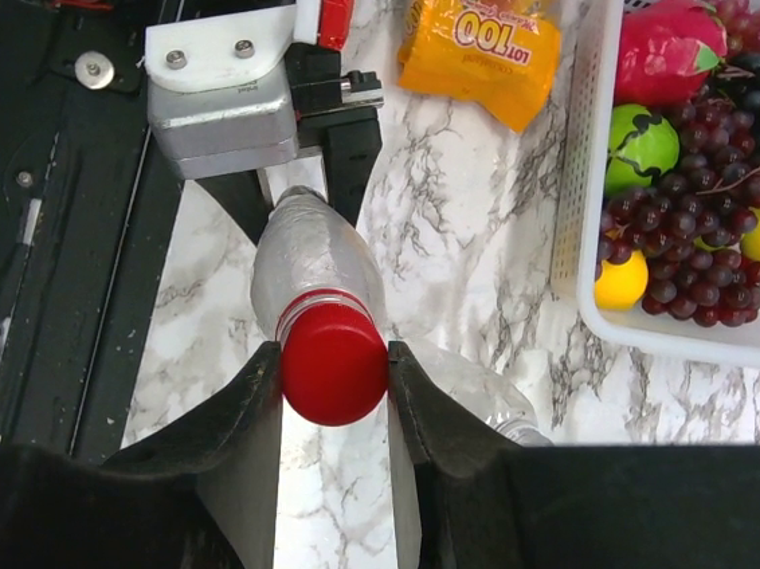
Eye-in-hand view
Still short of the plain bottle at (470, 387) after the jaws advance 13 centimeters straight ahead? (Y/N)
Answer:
N
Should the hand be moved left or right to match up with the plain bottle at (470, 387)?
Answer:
right
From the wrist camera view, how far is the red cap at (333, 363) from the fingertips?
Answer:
Something like 0.6 centimeters.
